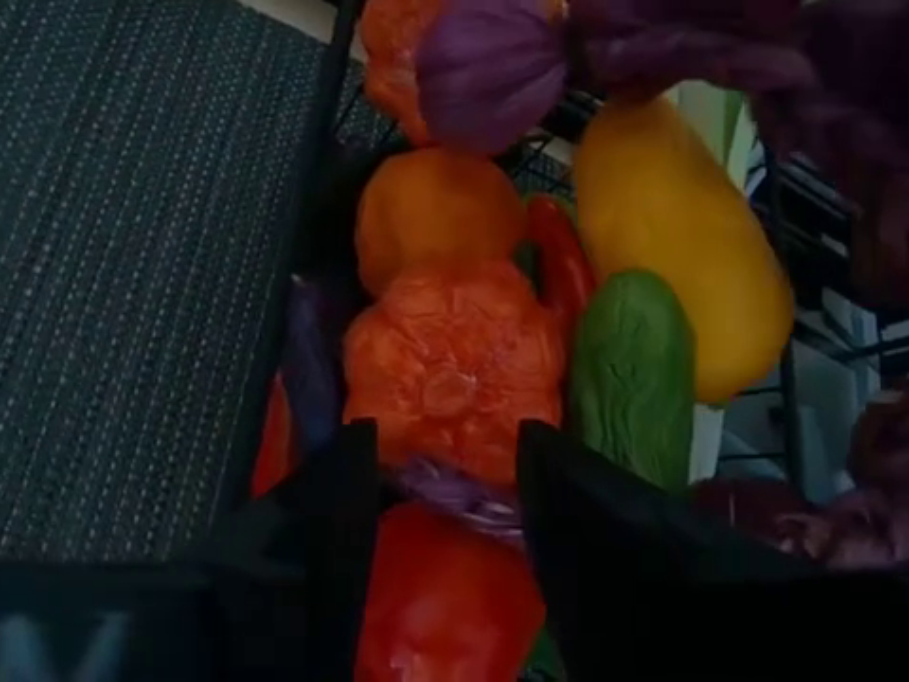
Which vertical direction in the frame gets the green cucumber at (x=633, y=379) over to the red pepper at (x=444, y=607)?
Answer: down
Spatially speaking, is the gripper on the right-hand side of the green cucumber at (x=633, y=379)? Write 1 for yes and 0 for no.
Answer: 0
which direction does the green cucumber at (x=633, y=379) need to be dragged to reach the red pepper at (x=444, y=607), right or left?
Answer: left
